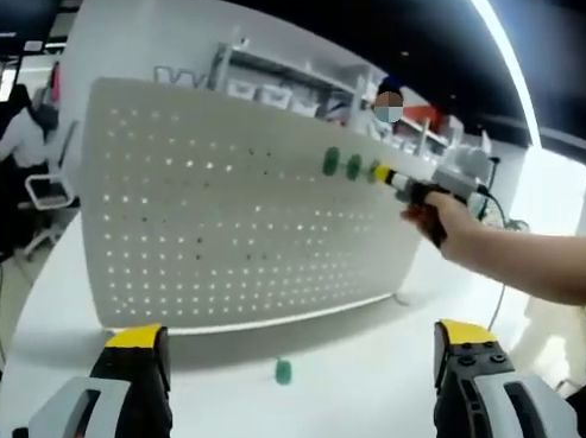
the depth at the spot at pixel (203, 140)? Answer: 27.7 centimetres
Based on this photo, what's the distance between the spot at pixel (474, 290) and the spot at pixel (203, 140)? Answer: 100.2 centimetres
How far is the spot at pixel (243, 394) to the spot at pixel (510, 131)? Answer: 585.7 centimetres
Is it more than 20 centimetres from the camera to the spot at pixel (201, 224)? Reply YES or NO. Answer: YES
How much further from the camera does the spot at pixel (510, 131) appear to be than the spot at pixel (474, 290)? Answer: 271.9 centimetres
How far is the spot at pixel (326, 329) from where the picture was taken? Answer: 47.1 centimetres
